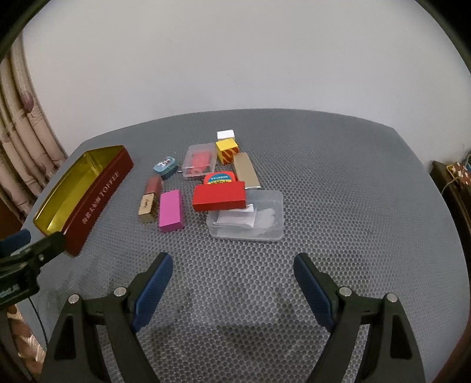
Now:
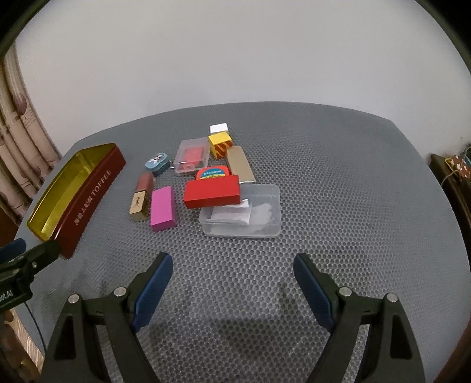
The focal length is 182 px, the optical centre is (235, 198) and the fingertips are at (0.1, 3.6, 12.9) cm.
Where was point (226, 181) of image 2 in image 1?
[233, 187]
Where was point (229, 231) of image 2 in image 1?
[234, 234]
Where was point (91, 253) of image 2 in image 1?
[98, 252]
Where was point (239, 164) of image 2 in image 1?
[244, 170]
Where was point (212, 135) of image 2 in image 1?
[219, 141]
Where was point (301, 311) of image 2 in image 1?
[301, 311]
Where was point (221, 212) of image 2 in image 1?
[227, 216]
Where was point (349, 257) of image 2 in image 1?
[348, 261]
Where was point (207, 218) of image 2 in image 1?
[214, 221]
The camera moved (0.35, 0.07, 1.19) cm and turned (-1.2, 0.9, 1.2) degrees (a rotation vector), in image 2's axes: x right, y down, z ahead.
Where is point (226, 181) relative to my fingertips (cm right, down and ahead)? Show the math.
Match in image 1: (233, 187)
Lens distortion: small
Without the rotation = (233, 187) rotated by (1.2, -0.9, -1.2) degrees = (230, 183)
Shift in x = 230 - 226 = 4 px, too small to triangulate
Depth by eye: about 19.8 cm
Right of the camera = (x - centre x) * depth / focal length = (226 - 235) * 19.8 / 182 = -1.0 cm
Down from the camera = (y - centre y) * depth / focal length = (181 - 198) * 19.8 / 182 = -1.8 cm
From the fingertips = (right, down, depth) - fingertips = (-1.0, -1.8, 19.8) - (0.1, 3.6, 12.9) = (-1.1, -5.4, 6.9) cm
Between the fingers? no
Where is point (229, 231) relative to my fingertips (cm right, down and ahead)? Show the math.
Match in image 1: (234, 234)
Lens distortion: small
Without the rotation = (234, 234) rotated by (1.2, -0.9, -1.2) degrees = (232, 230)
Shift in x = 232 - 229 = 3 px, too small to triangulate
Depth by eye: about 20.0 cm
Right of the camera = (x - centre x) * depth / focal length = (229 - 235) * 20.0 / 182 = -0.7 cm
Down from the camera = (y - centre y) * depth / focal length = (231 - 198) * 20.0 / 182 = 3.6 cm
From the fingertips = (right, down, depth) - fingertips = (-0.7, 3.6, 20.0) - (0.1, 3.6, 12.9) = (-0.8, 0.0, 7.1) cm
Between the fingers? no
